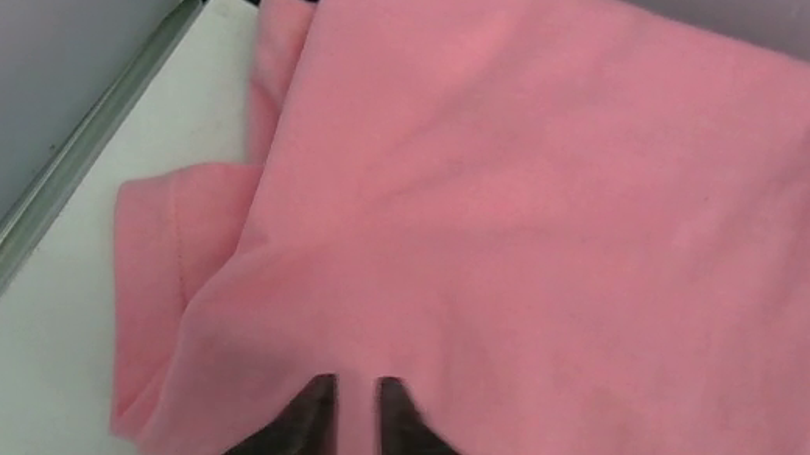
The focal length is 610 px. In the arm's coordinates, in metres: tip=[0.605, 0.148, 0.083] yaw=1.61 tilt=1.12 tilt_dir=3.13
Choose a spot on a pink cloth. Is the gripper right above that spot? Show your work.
Pink cloth: at (550, 204)
Spot straight below the gripper: (346, 404)
Gap right in the picture ≈ 0.067 m
Gap up in the picture ≈ 0.067 m
Picture right, in the arm's axes = (cos(yaw), sin(yaw)) = (cos(1.61), sin(1.61)) = (-0.039, 0.999)
Picture up, in the arm's axes = (-sin(yaw), cos(yaw)) = (-0.999, -0.039)
Move = gap right * picture right + gap up * picture up = 0.067 * (-0.039, 0.999) + 0.067 * (-0.999, -0.039) = (-0.070, 0.064) m
Target = tip + move = (0.605, 0.148) + (-0.070, 0.064) = (0.535, 0.212) m
Distance to move = sqrt((-0.070)^2 + 0.064^2) = 0.095 m
Lined up (within 0.02 m)? 0.095 >= 0.02, so no
